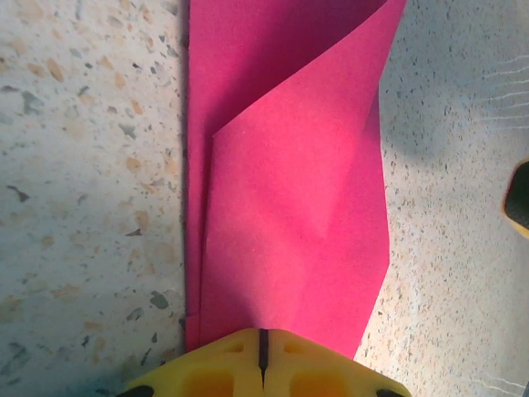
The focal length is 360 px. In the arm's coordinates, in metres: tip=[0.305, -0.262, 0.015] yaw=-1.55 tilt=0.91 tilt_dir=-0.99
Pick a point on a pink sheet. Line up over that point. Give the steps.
Pink sheet: pixel (289, 239)
Spot straight below the gripper: (247, 341)
Error right in the picture: about 0.009 m
Error up in the picture: about 0.028 m
Picture right, in the arm's axes = (cos(yaw), sin(yaw)) = (cos(-1.55), sin(-1.55)) = (0.021, -1.000)
Picture up, in the arm's axes = (-sin(yaw), cos(yaw)) = (1.000, 0.021)
Move = error right * picture right + error up * picture up = 0.009 * (0.021, -1.000) + 0.028 * (1.000, 0.021) = (0.028, -0.008) m
Target = tip + move = (0.305, -0.262) + (0.028, -0.008) = (0.333, -0.270) m
Distance to move = sqrt(0.028^2 + (-0.008)^2) = 0.029 m
Lined up already (within 0.02 m)? 0.029 >= 0.02, so no
